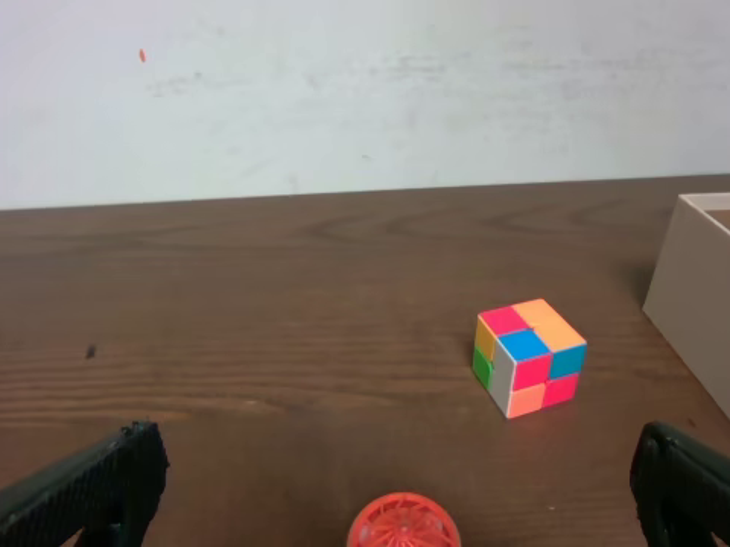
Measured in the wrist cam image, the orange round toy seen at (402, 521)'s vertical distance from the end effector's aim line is 132 millimetres down.
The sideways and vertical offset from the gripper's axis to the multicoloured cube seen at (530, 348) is 83 millimetres to the right and 95 millimetres down.
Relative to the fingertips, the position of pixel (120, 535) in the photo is lower.
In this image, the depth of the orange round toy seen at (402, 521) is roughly 229 millimetres.
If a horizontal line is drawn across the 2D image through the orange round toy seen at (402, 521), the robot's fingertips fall above it.
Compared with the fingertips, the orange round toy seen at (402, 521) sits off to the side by 6 millimetres to the right.
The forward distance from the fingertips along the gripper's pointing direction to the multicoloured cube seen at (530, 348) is 172 millimetres.
